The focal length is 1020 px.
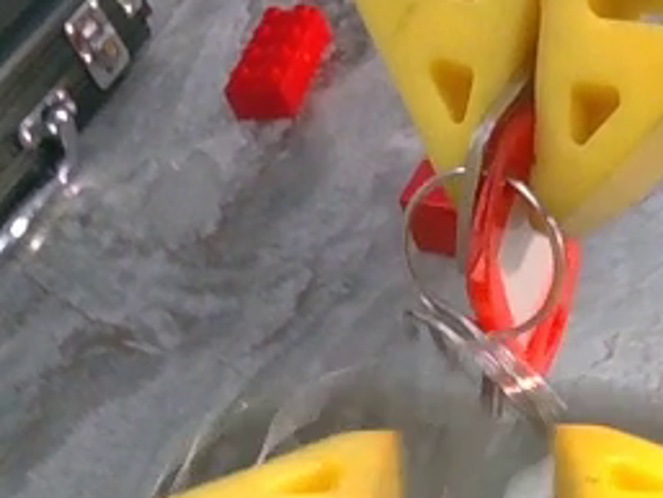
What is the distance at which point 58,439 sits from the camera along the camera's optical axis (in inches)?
15.77

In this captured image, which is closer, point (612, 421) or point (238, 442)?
point (612, 421)

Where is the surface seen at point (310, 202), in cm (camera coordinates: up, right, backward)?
(2.1, -0.8, -44.2)

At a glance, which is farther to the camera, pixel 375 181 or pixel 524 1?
pixel 375 181

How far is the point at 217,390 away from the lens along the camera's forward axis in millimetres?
391

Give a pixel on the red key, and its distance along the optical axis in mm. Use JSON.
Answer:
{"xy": [514, 233], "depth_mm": 106}

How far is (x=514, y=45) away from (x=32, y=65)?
1.390ft

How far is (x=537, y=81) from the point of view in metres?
0.097

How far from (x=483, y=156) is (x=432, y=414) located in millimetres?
260

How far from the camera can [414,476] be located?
0.337m

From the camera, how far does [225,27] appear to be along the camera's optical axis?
1.840ft

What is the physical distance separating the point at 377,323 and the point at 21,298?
0.550ft

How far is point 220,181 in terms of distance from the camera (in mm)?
471

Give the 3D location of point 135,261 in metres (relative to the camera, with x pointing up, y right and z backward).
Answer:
(-0.004, -0.083, -0.454)

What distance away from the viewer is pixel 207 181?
0.475 m

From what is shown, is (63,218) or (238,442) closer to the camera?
(238,442)

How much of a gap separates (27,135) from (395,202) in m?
0.179

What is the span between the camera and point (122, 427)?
39.5cm
